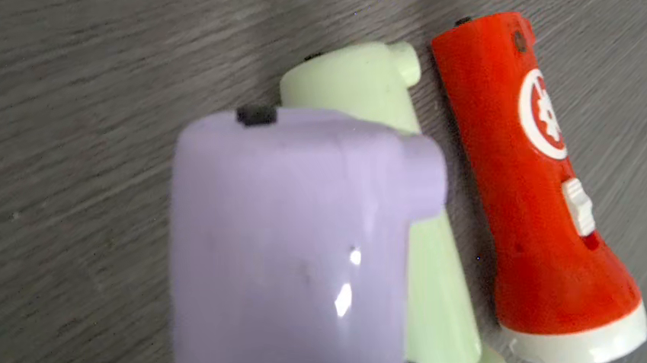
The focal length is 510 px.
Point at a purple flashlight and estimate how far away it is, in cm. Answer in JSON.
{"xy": [283, 269], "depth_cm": 6.2}
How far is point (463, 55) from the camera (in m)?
0.191
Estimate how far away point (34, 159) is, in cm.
11.7
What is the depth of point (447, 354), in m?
0.131
